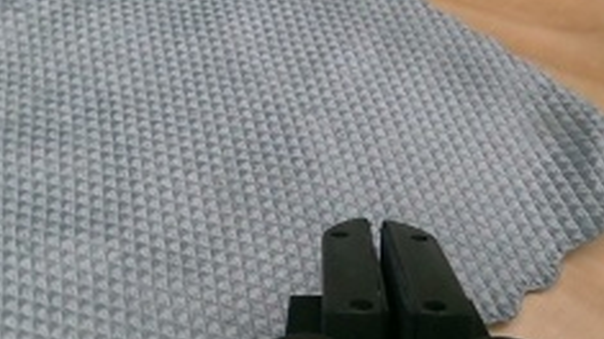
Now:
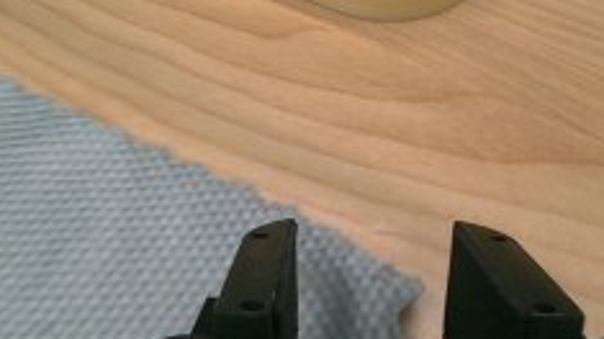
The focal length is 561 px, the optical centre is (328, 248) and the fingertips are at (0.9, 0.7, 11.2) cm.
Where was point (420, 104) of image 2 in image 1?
[567, 33]
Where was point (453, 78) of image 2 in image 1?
[601, 13]
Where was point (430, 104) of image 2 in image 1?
[577, 34]
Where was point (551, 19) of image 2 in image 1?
out of view
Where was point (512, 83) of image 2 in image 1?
out of view
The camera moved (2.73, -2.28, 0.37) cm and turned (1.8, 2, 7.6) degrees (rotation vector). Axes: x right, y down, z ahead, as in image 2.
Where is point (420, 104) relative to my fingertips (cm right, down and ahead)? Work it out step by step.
Same point in image 1: (567, 33)
Lens distortion: small
With the camera's turn undone = (567, 33) rotated by (-1.8, -2, -7.6) degrees = (513, 28)
Shift in x = 513 - 420 = 93 px
Pixels from centre = 513 - 328 = 185 px
Depth = (focal length · move right - pixels from centre · move ahead) / shift = (561 · 2.73 - 185 · 0.37) / 93 = (1531.53 - 68.45) / 93 = 1463.08 / 93 = 15.7 cm
Right of the camera = (x - centre x) · depth / focal length = (420 - 328) · 15.7 / 561 = 2.6 cm
Down from the camera = (y - centre y) · depth / focal length = (104 - 248) · 15.7 / 561 = -4.0 cm
Offset = (right, down, depth) - fingertips = (2.6, -4.0, 15.7) - (0.9, 0.7, 11.2) = (1.7, -4.7, 4.5) cm
Would closing now pinch that exact spot? no
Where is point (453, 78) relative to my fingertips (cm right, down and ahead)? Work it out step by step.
Same point in image 1: (601, 13)
Lens distortion: small
With the camera's turn undone = (601, 13) rotated by (-1.8, -2, -7.6) degrees = (543, 5)
Shift in x = 543 - 453 = 90 px
Pixels from centre = 543 - 328 = 215 px
Depth = (focal length · move right - pixels from centre · move ahead) / shift = (561 · 2.73 - 215 · 0.37) / 90 = (1531.53 - 79.55) / 90 = 1451.98 / 90 = 16.1 cm
Right of the camera = (x - centre x) · depth / focal length = (453 - 328) · 16.1 / 561 = 3.6 cm
Down from the camera = (y - centre y) · depth / focal length = (78 - 248) · 16.1 / 561 = -4.9 cm
Offset = (right, down, depth) - fingertips = (3.6, -4.9, 16.1) - (0.9, 0.7, 11.2) = (2.7, -5.6, 4.9) cm
Would closing now pinch that exact spot? no
